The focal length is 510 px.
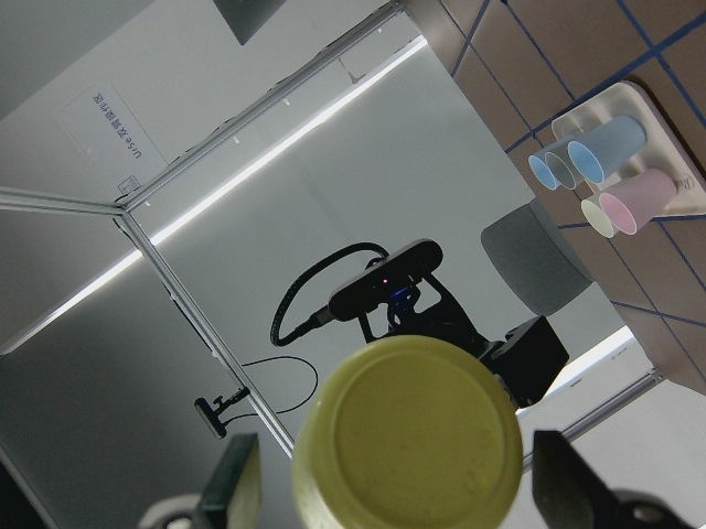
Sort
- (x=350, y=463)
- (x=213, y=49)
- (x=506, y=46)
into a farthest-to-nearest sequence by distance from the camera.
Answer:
(x=213, y=49), (x=506, y=46), (x=350, y=463)

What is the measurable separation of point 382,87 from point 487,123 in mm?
1268

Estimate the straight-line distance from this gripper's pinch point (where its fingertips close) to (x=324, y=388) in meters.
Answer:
0.028

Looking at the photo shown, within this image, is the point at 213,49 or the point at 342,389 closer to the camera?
the point at 342,389

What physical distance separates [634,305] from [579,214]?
261 millimetres

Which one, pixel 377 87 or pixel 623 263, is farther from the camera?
pixel 377 87

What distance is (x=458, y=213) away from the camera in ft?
8.179

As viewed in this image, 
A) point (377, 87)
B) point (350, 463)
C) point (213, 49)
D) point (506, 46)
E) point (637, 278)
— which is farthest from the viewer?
point (213, 49)

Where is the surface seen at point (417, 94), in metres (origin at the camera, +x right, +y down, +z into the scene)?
(0.298, -0.817, 2.458)

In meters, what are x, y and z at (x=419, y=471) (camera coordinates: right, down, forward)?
(0.019, 0.060, 0.148)

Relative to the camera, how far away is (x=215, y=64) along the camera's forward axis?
2.691 m

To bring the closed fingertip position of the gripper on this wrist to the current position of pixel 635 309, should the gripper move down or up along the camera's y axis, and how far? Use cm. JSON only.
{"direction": "down", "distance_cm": 4.6}

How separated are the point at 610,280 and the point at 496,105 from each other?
19.51 inches

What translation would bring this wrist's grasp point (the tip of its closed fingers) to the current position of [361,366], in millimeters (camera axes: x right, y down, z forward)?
(-10, -26, 1)

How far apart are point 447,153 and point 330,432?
8.005 feet

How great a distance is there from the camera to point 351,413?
0.154m

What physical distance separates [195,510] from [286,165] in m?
2.474

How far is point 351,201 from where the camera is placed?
251.6 centimetres

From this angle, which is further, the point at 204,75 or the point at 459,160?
the point at 204,75

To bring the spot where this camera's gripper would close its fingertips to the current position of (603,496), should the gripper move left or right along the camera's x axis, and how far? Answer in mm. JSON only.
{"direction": "right", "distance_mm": 43}

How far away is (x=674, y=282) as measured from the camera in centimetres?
94.0

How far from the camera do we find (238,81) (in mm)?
2692

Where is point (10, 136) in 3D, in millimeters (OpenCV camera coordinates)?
(-1877, -701, 2777)

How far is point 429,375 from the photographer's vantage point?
0.159 meters

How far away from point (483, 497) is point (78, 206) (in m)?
1.277

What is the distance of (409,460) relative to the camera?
0.149 metres

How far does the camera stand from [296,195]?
2.518m
